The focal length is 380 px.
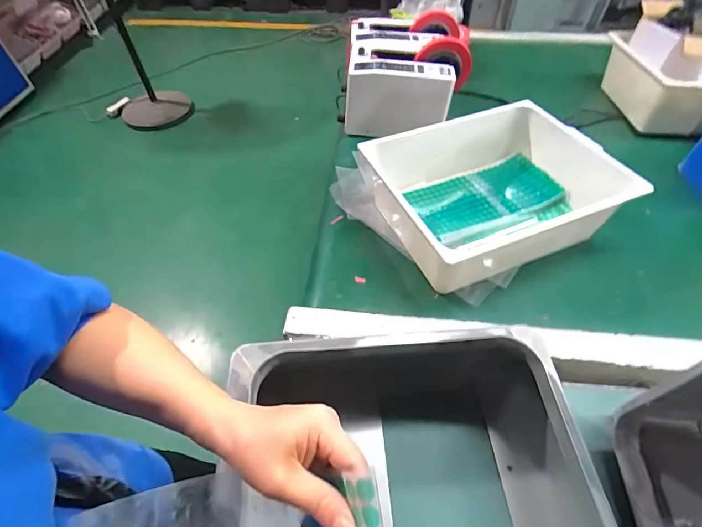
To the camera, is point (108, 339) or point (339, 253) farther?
point (339, 253)

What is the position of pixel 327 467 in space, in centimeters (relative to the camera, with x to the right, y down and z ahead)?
(-1.4, 12.8, 24.1)

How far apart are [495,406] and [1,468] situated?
0.453 metres

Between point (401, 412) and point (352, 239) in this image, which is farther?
point (352, 239)

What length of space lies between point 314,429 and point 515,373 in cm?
31.9

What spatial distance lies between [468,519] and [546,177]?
1.882 ft

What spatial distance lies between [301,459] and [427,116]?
72.7 cm

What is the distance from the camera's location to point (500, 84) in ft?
3.499

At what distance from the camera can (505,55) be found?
100.4 centimetres

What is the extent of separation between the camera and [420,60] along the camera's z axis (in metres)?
0.763

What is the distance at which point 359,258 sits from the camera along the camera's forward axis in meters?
0.631

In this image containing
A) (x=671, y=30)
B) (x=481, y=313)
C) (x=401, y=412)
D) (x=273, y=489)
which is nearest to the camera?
(x=273, y=489)

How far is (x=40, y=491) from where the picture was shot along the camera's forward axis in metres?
0.245

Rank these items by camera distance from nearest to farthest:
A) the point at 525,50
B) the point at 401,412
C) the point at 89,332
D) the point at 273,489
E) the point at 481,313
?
the point at 273,489 → the point at 89,332 → the point at 401,412 → the point at 481,313 → the point at 525,50

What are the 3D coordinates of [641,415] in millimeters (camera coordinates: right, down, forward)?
(353, 184, 463)

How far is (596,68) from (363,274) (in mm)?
1023

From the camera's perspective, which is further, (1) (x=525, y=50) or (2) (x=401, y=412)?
(1) (x=525, y=50)

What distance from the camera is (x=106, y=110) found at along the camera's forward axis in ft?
7.367

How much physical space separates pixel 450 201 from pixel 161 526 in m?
0.619

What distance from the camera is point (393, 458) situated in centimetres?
46.3

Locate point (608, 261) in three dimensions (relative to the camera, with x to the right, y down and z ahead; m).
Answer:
(0.403, -0.003, 0.597)

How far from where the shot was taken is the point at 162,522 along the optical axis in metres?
0.260

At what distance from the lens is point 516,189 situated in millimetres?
705
